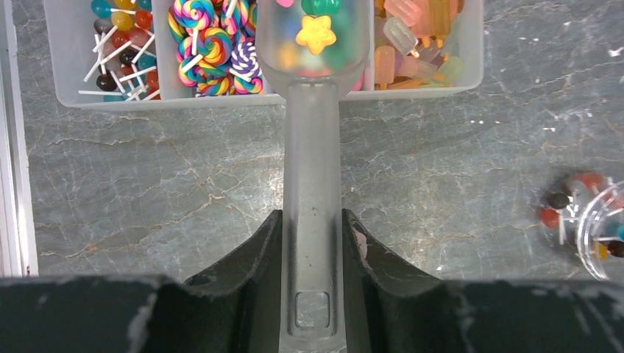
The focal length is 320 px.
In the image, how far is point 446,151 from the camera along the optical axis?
27.0 cm

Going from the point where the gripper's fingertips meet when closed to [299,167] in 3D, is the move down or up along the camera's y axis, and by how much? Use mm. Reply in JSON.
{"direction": "up", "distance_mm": 23}

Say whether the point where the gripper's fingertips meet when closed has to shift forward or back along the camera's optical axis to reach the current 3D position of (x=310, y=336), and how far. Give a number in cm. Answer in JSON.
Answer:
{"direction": "back", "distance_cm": 3.0}

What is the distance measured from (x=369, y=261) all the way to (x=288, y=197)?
0.058 m

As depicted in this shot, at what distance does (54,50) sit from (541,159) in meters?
0.379

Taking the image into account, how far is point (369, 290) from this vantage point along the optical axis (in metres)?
0.061

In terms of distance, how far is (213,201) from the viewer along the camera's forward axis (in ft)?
0.921

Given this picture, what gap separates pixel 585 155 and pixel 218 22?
1.033 feet

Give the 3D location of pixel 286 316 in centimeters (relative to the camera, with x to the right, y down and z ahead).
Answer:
(-1.2, 5.4, 12.2)

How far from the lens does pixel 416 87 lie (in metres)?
0.244

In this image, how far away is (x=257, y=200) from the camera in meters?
0.279

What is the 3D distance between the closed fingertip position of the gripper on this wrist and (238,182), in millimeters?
146

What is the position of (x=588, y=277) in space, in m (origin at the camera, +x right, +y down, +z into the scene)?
(0.242, 0.089, 0.281)

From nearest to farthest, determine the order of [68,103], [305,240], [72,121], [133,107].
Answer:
1. [305,240]
2. [68,103]
3. [133,107]
4. [72,121]

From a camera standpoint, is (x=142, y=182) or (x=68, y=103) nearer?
(x=68, y=103)

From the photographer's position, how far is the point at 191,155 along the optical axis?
0.276m

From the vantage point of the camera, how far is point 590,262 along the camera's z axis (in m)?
0.275

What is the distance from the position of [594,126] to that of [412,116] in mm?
152

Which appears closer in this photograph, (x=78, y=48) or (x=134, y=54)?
(x=78, y=48)

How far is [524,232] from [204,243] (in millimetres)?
283

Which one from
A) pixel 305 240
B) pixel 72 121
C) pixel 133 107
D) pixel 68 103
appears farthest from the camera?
pixel 72 121

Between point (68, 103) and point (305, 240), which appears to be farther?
point (68, 103)

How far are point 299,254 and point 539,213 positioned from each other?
24.8cm

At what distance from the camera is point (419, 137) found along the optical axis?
26.9 cm

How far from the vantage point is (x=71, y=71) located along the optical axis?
0.224m

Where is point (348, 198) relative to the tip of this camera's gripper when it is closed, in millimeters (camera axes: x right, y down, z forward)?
(29, -1, 128)

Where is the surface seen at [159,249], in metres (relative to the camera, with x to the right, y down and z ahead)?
(-0.143, 0.066, 0.288)
